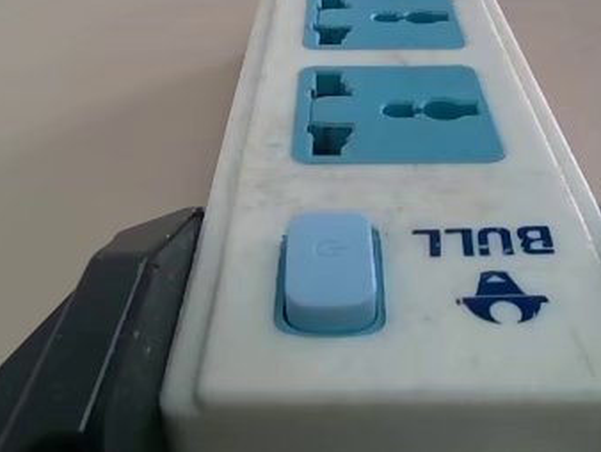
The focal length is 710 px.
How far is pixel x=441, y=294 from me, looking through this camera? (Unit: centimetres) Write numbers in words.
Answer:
Eight centimetres
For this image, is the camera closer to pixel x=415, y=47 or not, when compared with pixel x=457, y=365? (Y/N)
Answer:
N
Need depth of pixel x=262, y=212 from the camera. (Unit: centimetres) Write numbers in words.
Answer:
Ten centimetres
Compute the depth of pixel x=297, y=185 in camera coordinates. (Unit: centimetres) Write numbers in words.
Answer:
Ten centimetres
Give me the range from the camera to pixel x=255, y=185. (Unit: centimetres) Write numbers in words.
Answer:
Ten centimetres
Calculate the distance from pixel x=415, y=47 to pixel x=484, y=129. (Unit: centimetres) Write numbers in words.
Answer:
Four centimetres
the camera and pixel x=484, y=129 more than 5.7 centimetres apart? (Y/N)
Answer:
Y
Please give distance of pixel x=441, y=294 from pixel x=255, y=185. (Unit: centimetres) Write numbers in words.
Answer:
Three centimetres
